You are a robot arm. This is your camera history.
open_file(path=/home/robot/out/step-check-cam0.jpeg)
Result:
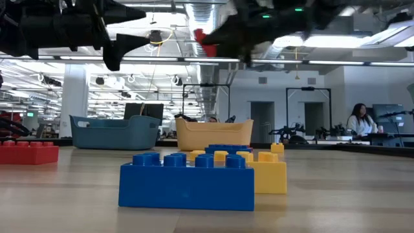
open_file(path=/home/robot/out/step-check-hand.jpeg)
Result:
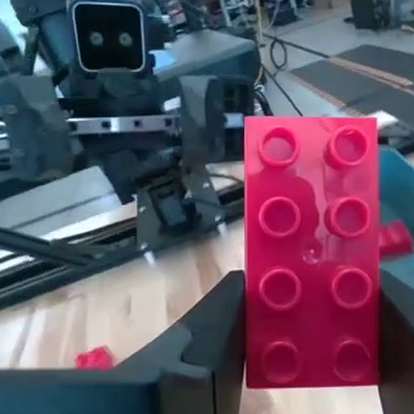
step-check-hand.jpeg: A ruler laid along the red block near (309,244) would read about 6.3 centimetres.
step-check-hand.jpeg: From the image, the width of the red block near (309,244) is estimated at 3.2 centimetres.
